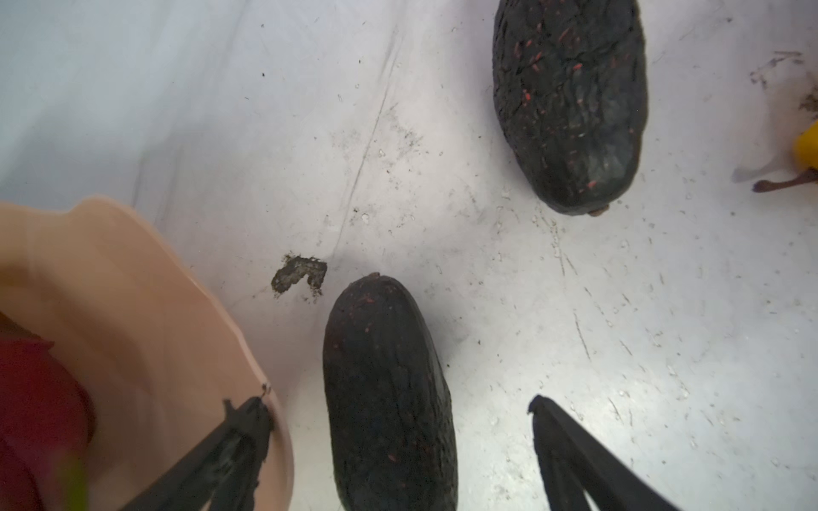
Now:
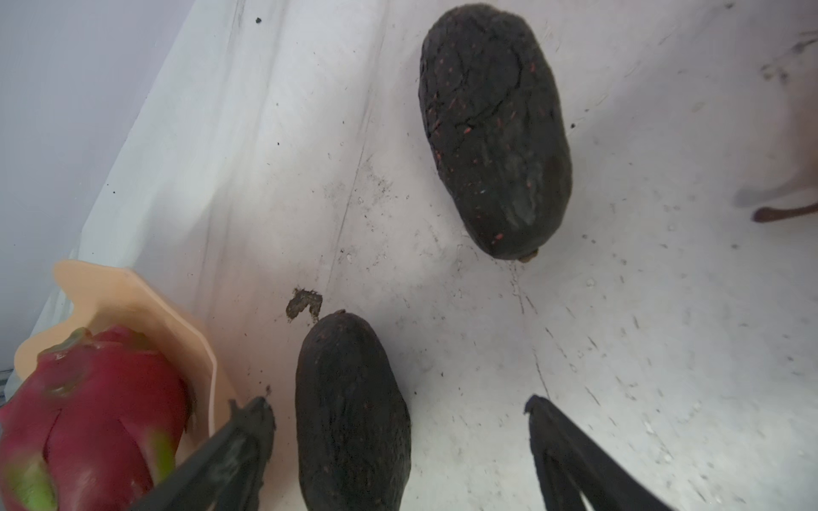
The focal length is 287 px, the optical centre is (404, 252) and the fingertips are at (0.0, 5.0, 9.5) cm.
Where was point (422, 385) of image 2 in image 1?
[457, 356]
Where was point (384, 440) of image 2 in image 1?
[446, 415]
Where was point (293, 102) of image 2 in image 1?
[288, 27]
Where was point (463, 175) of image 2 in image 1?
[559, 117]
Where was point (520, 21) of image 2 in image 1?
out of view
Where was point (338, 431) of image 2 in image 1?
[405, 407]
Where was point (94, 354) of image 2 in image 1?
out of view
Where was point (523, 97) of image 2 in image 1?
[634, 42]
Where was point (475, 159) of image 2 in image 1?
[580, 98]
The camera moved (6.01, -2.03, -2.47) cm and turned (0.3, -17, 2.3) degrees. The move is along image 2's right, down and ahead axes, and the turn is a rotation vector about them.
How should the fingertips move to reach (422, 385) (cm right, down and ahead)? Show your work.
Match in image 1: (457, 356)
Lens distortion: small
With the camera's turn undone = (457, 356) rotated by (-0.3, 17, -2.3) degrees = (558, 365)
Disparity in x = 558 - 422 = 136 px
Pixels from centre = 558 - 404 = 154 px
Depth = (focal length * move right - pixels from centre * move ahead) / disparity = (287 * 6.01 - 154 * (-2.47)) / 136 = (1724.87 - (-380.38)) / 136 = 2105.25 / 136 = 15.5 cm
Right of the camera ≈ 1.0 cm
Down from the camera ≈ 6.7 cm
From the fingertips = (right, down, depth) - fingertips = (1.0, 6.7, 15.5) - (0.0, 5.0, 9.5) = (1.0, 1.7, 6.0) cm
Between the fingers? no
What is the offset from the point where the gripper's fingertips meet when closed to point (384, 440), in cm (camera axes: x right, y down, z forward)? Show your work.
Match in image 1: (446, 415)
Lens distortion: small
With the camera's turn undone = (446, 415) rotated by (-0.3, 17, -2.3) degrees = (548, 429)
Disparity in x = 548 - 384 = 164 px
Pixels from centre = 548 - 404 = 144 px
Depth = (focal length * move right - pixels from centre * move ahead) / disparity = (287 * 6.01 - 144 * (-2.47)) / 164 = (1724.87 - (-355.68)) / 164 = 2080.55 / 164 = 12.7 cm
Right of the camera ≈ -0.9 cm
Down from the camera ≈ 7.8 cm
From the fingertips = (right, down, depth) - fingertips = (-0.9, 7.8, 12.7) - (0.0, 5.0, 9.5) = (-0.9, 2.8, 3.2) cm
Between the fingers? no
